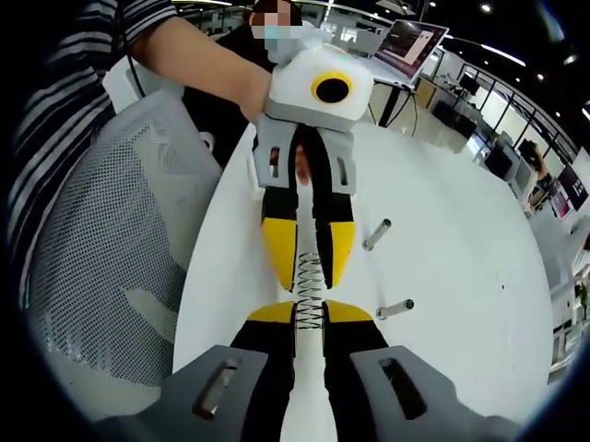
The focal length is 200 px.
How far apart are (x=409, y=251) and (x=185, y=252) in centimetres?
32.7

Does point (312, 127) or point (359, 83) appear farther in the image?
point (312, 127)

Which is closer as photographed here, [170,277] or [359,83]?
[359,83]

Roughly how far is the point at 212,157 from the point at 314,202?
8.72 inches

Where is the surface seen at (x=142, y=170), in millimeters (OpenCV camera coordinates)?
(-187, -56, 167)

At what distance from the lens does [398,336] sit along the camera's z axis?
18.5 centimetres

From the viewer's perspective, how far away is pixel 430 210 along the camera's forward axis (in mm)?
325

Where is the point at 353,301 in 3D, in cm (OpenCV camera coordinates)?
(6.0, 9.8, 21.0)

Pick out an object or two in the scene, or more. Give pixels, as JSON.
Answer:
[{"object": "small steel spring", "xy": [310, 292]}, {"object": "mesh chair", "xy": [102, 238]}]

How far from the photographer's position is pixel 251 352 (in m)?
0.056

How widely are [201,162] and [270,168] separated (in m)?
0.194

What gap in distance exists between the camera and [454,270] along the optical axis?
0.823ft

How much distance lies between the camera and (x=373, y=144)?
0.431 metres

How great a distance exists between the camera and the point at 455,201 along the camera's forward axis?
1.188ft

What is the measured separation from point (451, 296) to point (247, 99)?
0.382m

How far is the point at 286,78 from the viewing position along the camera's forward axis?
10.5 cm

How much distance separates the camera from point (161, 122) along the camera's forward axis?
179 mm

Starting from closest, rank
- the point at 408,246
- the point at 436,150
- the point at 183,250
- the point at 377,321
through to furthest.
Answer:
the point at 377,321, the point at 183,250, the point at 408,246, the point at 436,150
